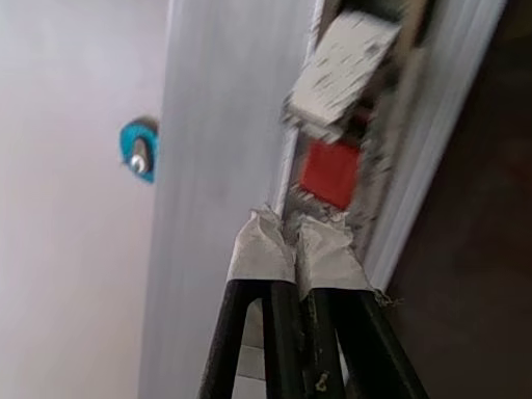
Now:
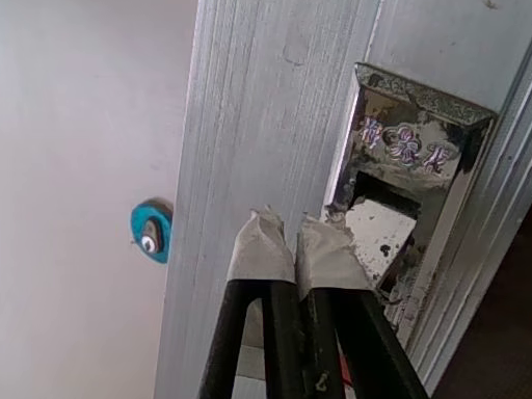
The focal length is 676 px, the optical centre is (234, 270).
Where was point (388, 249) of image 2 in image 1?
[369, 50]
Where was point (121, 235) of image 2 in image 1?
[109, 158]
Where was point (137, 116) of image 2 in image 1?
[122, 30]
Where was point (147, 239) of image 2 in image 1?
[136, 159]
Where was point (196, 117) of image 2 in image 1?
out of view
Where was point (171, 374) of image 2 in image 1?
[162, 236]
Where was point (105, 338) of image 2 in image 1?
[96, 264]
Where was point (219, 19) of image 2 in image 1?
out of view
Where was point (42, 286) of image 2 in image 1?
[31, 215]
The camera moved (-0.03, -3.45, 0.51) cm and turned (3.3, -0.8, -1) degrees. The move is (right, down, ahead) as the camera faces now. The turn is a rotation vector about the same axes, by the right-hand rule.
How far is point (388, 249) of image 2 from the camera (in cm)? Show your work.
In image 1: (369, 50)
Lens distortion: small
Corrected for the turn = (369, 50) rotated by (-3.3, 0.8, 1) degrees = (380, 94)
Parallax in y = 94 - 249 = -155 px
Pixels from centre = 94 - 270 = -176 px
Depth = (focal length * move down - pixels from centre * move ahead) / parallax = (676 * (-3.45) - (-176) * 0.51) / (-155) = (-2332.2 - (-89.76)) / (-155) = -2242.44 / (-155) = 14.5 cm
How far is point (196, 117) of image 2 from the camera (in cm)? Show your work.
In image 1: out of view, so can't triangulate
Estimated depth ~ 17.3 cm
